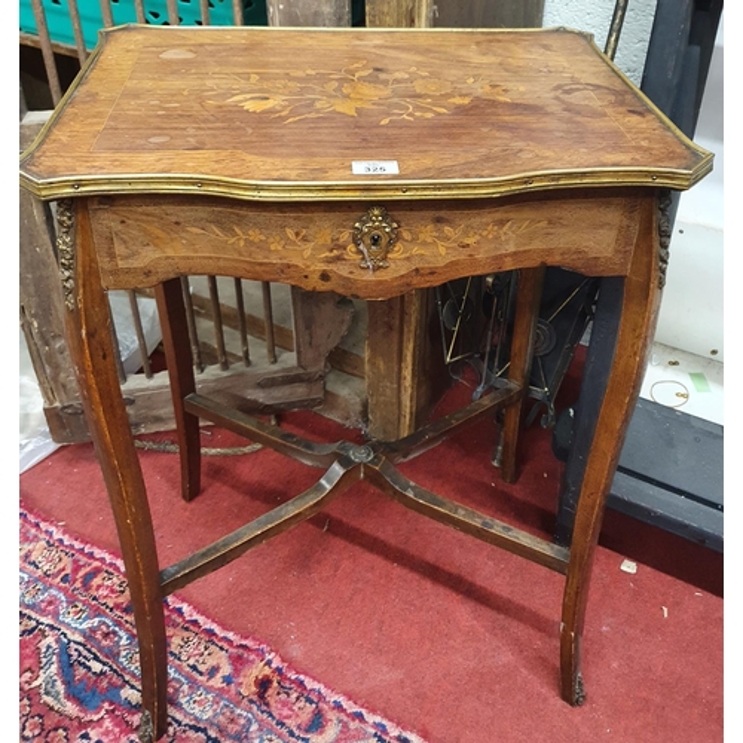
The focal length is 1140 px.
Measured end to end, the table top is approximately 616mm.
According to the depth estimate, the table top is 1081mm from the camera.
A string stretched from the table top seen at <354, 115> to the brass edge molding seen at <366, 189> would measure 147mm.
